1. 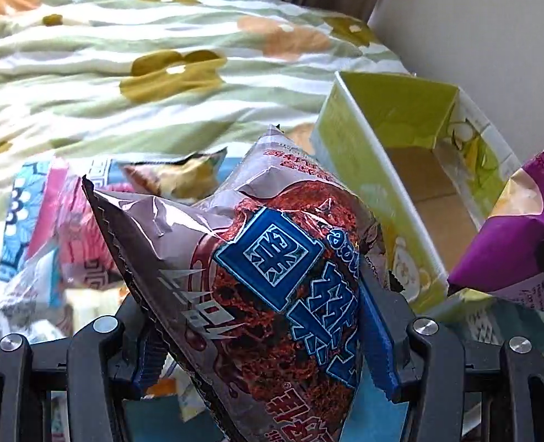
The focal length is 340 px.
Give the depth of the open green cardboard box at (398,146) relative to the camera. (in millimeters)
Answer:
~542 mm
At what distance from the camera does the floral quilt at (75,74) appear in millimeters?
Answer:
~747 mm
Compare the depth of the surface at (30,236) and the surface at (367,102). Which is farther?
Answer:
The surface at (367,102)
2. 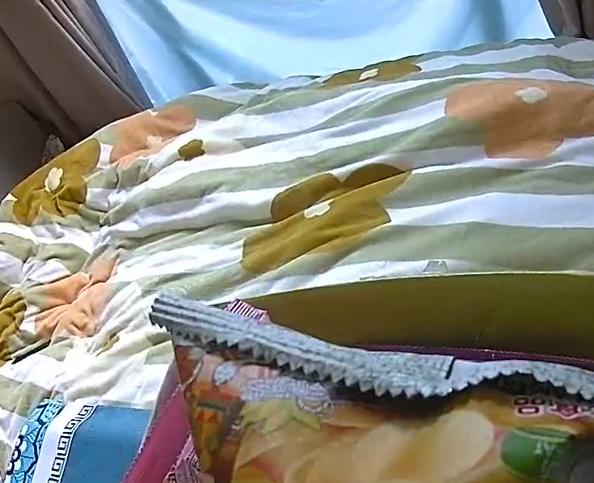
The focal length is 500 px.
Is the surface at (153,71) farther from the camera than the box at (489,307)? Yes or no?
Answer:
Yes
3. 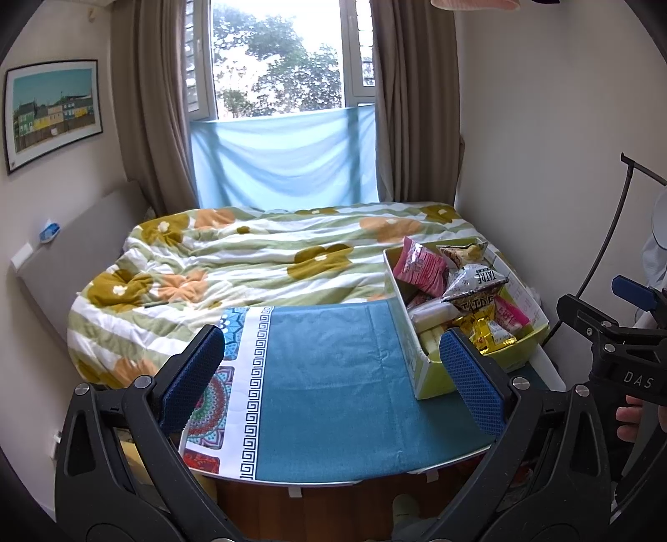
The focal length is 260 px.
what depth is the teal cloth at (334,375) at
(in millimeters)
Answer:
~463 mm
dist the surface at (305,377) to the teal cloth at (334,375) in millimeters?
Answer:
~56 mm
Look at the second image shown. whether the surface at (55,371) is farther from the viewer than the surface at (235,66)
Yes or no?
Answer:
No
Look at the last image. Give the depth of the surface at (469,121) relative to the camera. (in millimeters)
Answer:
~1226 mm
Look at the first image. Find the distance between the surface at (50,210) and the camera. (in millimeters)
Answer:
~286 mm
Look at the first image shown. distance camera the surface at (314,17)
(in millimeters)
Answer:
~1203 mm
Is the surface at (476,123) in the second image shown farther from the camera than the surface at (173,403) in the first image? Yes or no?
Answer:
Yes
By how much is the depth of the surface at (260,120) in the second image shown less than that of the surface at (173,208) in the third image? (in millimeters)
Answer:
330 mm
